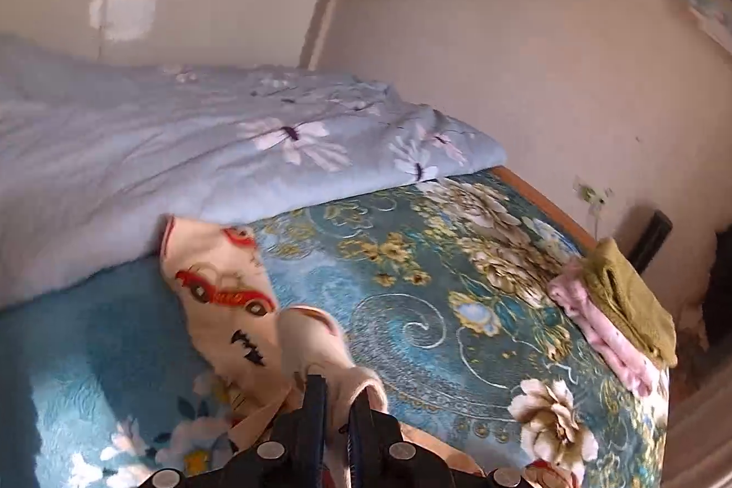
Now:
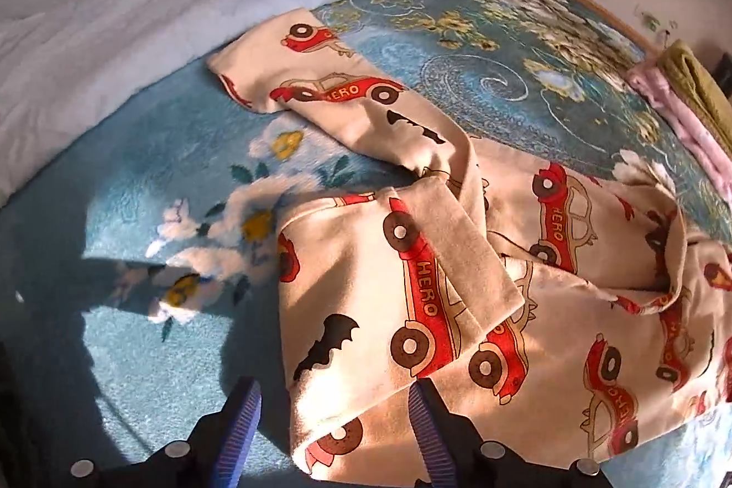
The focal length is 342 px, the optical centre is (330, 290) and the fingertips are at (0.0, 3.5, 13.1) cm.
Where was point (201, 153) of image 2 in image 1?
[153, 374]
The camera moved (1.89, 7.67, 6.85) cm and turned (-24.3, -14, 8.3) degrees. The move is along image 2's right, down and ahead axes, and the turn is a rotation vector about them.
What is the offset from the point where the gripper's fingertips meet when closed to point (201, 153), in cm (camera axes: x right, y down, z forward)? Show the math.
Match in image 1: (153, 374)
Lens distortion: too large to triangulate
Estimated depth ≈ 24.5 cm
Right of the camera ≈ -10.4 cm
Down from the camera ≈ -11.1 cm
Offset = (right, down, depth) - fingertips = (-10.4, -11.1, 24.5) - (0.0, 3.5, 13.1) = (-10.4, -14.6, 11.4) cm
Between the fingers? no
